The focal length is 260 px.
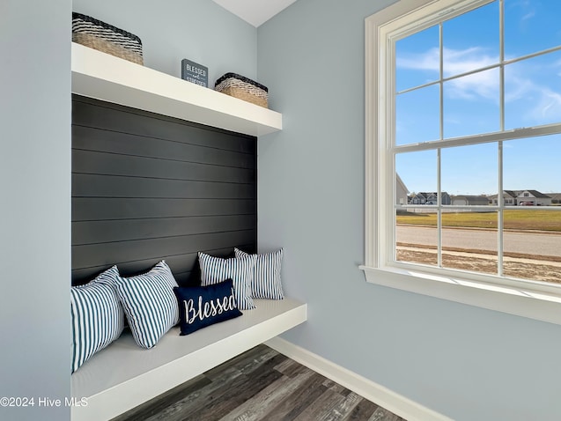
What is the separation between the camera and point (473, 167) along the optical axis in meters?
1.42

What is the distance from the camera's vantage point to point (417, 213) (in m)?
1.60

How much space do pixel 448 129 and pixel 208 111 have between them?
4.84 feet

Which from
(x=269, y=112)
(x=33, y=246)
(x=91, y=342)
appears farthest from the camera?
(x=269, y=112)

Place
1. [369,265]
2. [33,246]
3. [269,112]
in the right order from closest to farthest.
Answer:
[33,246] < [369,265] < [269,112]

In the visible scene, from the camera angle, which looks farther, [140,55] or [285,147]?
[285,147]

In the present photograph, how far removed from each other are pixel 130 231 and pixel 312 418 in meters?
1.59

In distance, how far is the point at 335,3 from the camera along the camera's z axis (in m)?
1.84

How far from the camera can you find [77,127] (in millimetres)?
1483

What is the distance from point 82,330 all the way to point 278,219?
4.78 feet

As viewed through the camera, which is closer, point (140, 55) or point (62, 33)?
point (62, 33)

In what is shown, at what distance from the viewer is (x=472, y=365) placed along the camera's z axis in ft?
4.39

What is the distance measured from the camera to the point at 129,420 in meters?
1.50

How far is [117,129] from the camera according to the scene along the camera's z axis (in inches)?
64.2

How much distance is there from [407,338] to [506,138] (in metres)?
1.20

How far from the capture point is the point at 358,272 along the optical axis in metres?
1.76

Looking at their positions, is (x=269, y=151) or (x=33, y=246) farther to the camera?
(x=269, y=151)

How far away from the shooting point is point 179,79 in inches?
61.7

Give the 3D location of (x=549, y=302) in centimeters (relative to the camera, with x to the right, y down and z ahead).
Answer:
(113, 39, 110)

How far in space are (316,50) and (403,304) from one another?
1.86 metres

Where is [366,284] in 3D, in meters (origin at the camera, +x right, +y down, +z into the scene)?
(0.57, 0.49, 1.72)

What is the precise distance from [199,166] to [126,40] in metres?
0.87

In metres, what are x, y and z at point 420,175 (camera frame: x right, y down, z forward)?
(0.86, -0.21, 1.61)
